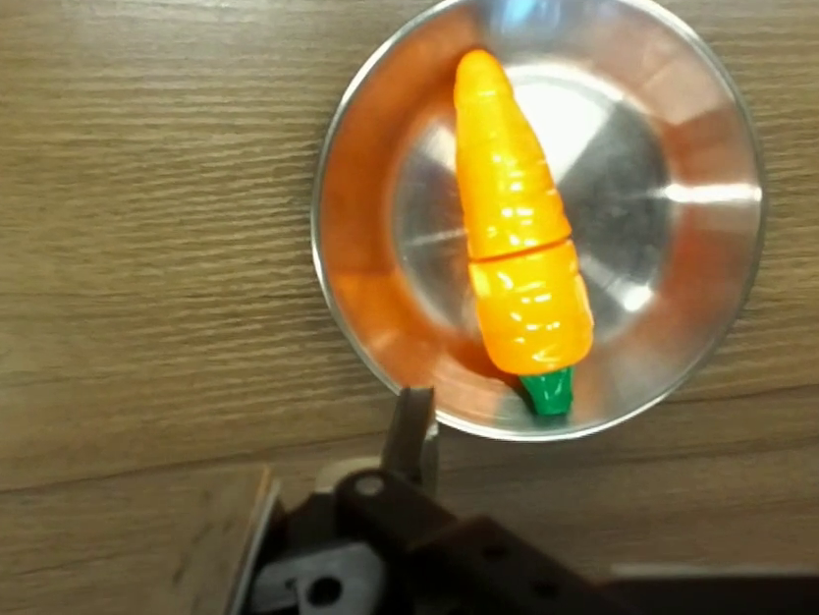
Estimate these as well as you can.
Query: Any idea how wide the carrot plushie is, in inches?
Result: 1.2 inches
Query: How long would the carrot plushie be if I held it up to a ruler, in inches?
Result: 4.5 inches
